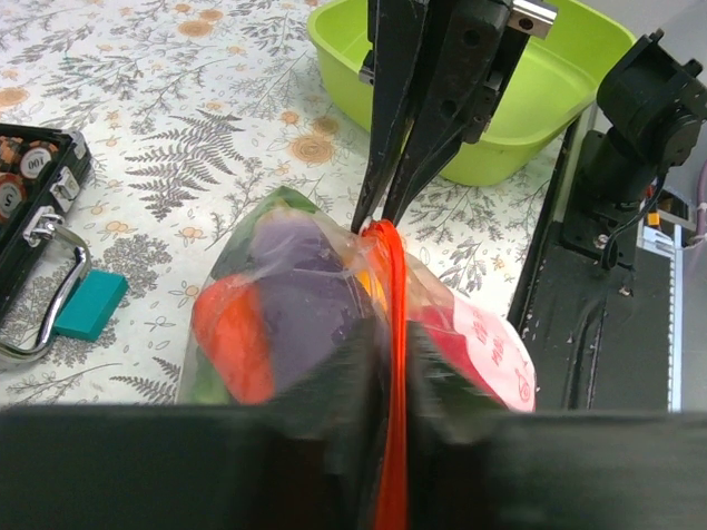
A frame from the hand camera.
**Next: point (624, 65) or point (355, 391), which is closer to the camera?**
point (355, 391)

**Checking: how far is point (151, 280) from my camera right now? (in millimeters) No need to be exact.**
382 mm

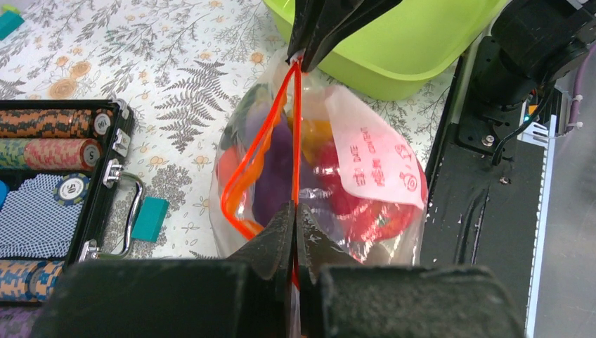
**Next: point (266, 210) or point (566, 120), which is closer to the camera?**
point (266, 210)

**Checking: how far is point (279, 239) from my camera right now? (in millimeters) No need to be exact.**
96 mm

